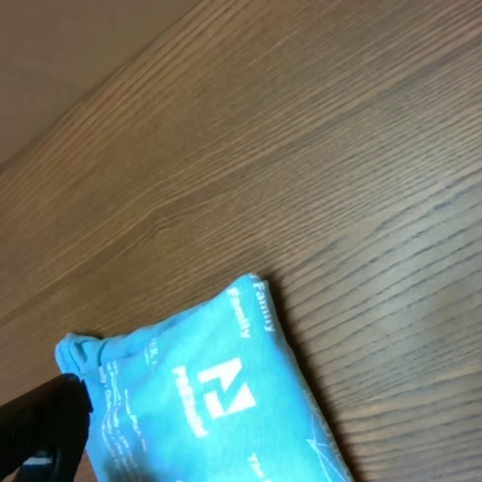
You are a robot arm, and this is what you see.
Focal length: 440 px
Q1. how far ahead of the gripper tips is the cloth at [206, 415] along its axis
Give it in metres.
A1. 0.176 m

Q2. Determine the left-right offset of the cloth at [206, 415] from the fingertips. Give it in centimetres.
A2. Left 6.6 cm

